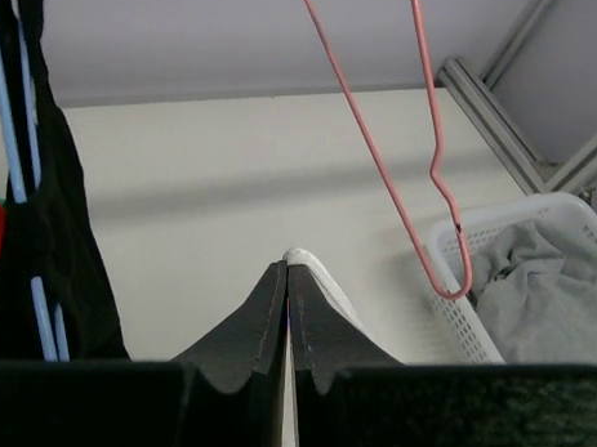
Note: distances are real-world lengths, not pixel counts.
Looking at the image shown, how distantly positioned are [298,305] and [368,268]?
0.548 meters

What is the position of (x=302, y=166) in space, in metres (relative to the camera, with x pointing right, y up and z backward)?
(0.005, 0.081, -0.718)

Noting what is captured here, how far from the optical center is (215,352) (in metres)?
0.083

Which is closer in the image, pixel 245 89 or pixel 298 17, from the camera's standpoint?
pixel 298 17

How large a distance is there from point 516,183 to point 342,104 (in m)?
0.307

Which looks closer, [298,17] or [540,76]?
[298,17]

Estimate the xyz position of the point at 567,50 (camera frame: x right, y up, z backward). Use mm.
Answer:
(443, 284, -824)

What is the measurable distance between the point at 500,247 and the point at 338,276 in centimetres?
21.0

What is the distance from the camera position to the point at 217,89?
0.783 meters

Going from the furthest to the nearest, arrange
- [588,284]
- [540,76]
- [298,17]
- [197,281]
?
[540,76] > [298,17] > [588,284] > [197,281]

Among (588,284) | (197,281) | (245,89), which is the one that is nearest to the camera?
(197,281)

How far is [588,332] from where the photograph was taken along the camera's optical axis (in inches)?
23.38

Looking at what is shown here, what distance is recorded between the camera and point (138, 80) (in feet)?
2.363

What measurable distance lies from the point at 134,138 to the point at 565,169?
0.609 meters

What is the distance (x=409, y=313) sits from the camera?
2.045ft

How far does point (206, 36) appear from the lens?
69.8cm

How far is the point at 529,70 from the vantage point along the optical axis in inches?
35.30

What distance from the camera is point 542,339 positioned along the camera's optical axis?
22.32 inches

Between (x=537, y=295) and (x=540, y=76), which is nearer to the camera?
(x=537, y=295)

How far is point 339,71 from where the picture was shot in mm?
794

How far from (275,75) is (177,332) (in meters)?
0.447

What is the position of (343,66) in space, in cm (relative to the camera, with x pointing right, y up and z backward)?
(7.4, 26.0, -83.1)

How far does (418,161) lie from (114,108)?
45.4 centimetres
